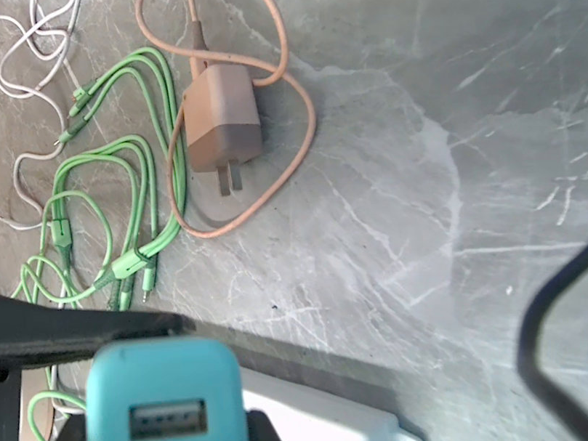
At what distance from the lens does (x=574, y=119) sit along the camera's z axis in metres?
0.197

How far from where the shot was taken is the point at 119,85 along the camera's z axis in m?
0.346

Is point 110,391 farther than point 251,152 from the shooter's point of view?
No

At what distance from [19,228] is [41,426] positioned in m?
0.169

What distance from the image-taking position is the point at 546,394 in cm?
20.3

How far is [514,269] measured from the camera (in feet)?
0.680

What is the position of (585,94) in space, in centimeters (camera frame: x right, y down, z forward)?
(9.6, -4.2, 19.6)

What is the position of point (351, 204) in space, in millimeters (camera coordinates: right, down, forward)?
(24, -8, 242)

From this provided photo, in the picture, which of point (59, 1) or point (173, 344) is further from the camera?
point (59, 1)

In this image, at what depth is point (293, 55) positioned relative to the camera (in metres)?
0.261

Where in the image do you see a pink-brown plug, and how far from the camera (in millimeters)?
[222, 116], 243 millimeters

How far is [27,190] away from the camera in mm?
428

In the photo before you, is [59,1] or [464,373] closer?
[464,373]

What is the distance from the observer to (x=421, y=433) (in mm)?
225

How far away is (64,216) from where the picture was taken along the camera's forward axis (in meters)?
0.381

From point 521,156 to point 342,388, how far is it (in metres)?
0.118

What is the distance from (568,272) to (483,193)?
36 millimetres

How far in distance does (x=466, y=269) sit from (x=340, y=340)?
0.208ft
